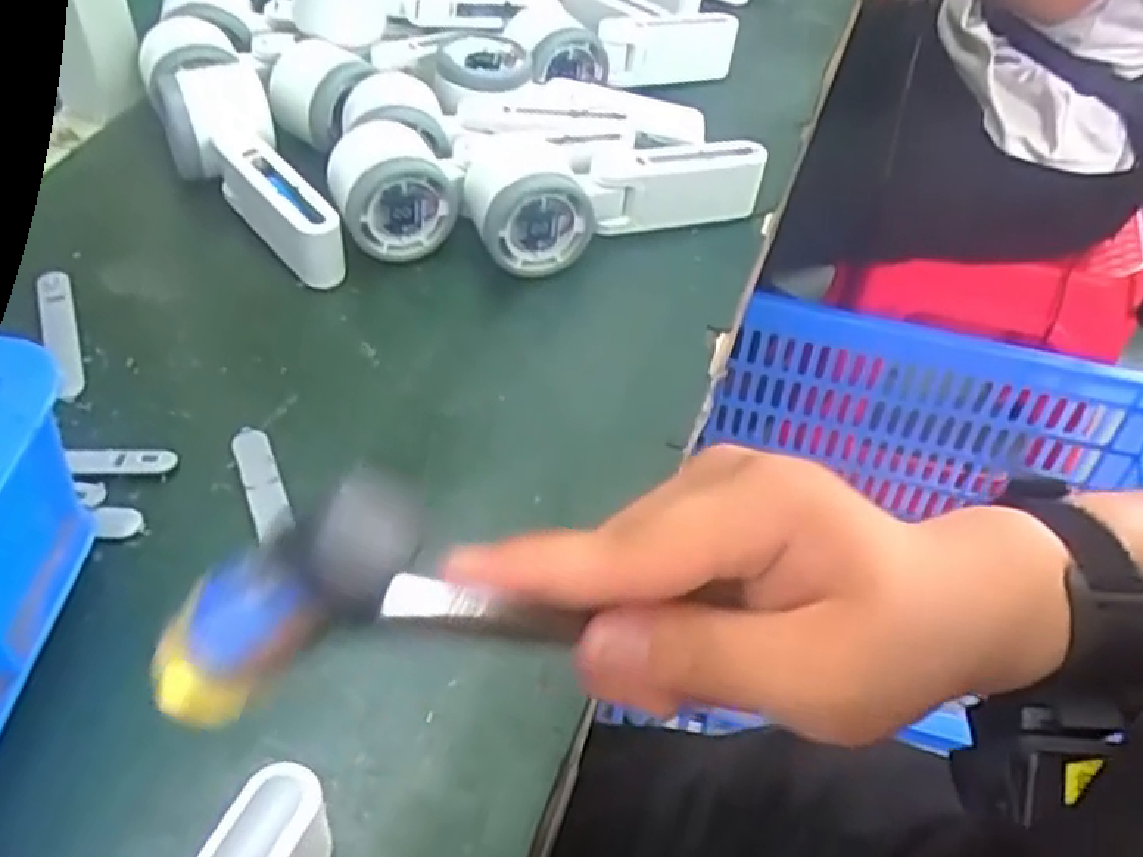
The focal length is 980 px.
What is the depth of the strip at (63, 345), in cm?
47.0
